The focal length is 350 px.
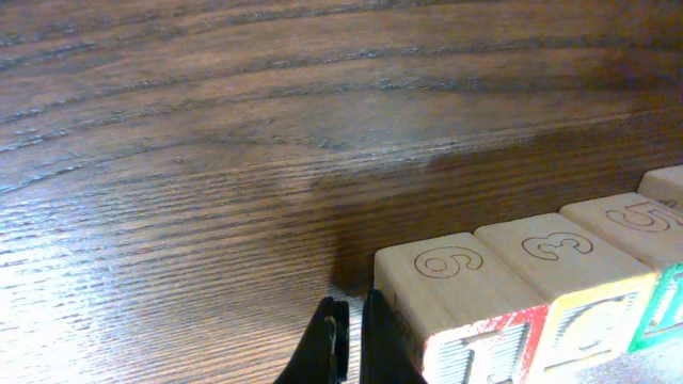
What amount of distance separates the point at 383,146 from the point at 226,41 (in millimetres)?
40

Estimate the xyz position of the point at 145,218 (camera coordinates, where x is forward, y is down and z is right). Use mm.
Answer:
(75, 6, -43)

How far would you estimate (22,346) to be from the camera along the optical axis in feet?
0.263

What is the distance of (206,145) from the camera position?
7.2 cm

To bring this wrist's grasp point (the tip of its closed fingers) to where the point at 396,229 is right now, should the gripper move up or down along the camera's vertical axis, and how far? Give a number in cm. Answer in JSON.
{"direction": "up", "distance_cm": 2.4}

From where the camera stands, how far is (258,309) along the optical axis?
9.3 centimetres

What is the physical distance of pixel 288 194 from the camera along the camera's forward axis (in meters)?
0.081

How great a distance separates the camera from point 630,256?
8.5cm

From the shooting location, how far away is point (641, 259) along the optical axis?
85 millimetres

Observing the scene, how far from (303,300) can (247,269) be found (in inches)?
0.75

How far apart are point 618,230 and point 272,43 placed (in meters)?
0.100

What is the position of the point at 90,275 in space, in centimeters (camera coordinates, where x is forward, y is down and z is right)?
(7.7, 1.9, -5.7)

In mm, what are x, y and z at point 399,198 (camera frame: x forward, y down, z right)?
(90, 2, 15)

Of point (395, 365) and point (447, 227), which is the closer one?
point (395, 365)

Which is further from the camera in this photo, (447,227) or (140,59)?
(447,227)

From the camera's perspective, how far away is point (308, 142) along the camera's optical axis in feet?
0.253

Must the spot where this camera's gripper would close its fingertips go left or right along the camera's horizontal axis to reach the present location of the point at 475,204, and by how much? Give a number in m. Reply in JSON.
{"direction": "right", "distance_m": 0.038}

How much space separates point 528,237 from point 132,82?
0.099m

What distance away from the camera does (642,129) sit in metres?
0.101

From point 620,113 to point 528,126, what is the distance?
0.100ft

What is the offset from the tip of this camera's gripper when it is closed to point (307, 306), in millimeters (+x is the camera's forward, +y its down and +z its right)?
(2, -2, -9)

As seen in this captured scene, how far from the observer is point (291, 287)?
0.093m

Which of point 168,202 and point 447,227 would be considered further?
point 447,227

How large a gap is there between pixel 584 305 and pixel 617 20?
69 millimetres

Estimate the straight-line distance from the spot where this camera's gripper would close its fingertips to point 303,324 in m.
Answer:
0.012
